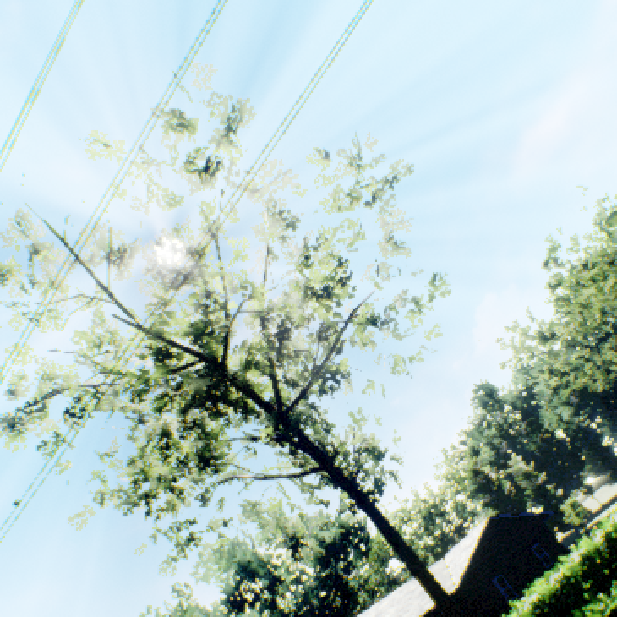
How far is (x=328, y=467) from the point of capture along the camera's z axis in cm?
2017

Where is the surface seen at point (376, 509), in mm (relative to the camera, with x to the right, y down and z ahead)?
(2656, 7815, 19681)

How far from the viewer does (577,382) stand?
66.3m

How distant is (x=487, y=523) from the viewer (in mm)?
32953

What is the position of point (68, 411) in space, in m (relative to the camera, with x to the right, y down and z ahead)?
(-8.44, 3.90, 19.95)

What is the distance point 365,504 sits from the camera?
776 inches

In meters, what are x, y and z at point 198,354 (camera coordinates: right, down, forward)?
(-3.89, 1.88, 20.24)

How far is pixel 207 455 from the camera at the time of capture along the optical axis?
23.2m

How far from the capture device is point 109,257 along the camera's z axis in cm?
1833

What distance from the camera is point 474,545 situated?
102 feet

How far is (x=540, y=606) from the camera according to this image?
20472 mm

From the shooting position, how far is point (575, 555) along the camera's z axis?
23.8 m
